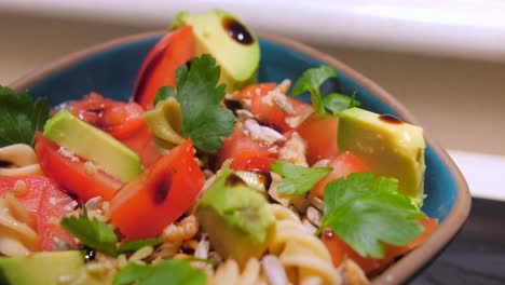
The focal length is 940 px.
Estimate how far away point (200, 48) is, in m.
0.421
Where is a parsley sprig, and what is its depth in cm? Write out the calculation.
Position in the image: (370, 213)
Opposite edges: (325, 197), (420, 232)
Size in the image = √((420 − 325)² + (232 − 197)²) = 101 px
Physical size ≈ 3.5 cm
Depth = focal length × physical size / size in the image = 940 × 3.5 / 101 = 32.6 cm
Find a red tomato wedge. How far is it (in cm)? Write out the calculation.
Position in the image: (373, 262)
Opposite edges: (331, 255), (434, 230)
Size in the image = √((434 − 331)² + (255 − 230)²) = 106 px
Physical size ≈ 3.6 cm
Depth = focal length × physical size / size in the image = 940 × 3.6 / 106 = 31.9 cm
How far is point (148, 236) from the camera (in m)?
0.332
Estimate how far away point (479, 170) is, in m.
0.460
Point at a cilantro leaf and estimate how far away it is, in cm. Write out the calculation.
Position in the image: (100, 235)
Opposite edges: (60, 222), (159, 243)
Size in the image = √((159 − 60)² + (243 − 222)²) = 101 px
Physical size ≈ 3.4 cm
Depth = focal length × physical size / size in the image = 940 × 3.4 / 101 = 31.6 cm
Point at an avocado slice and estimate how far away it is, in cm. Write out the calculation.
Position in the image: (235, 218)
Opposite edges: (216, 178), (257, 257)
Size in the image = √((257 − 216)² + (257 − 178)²) = 89 px
Physical size ≈ 3.0 cm
Depth = focal length × physical size / size in the image = 940 × 3.0 / 89 = 31.7 cm
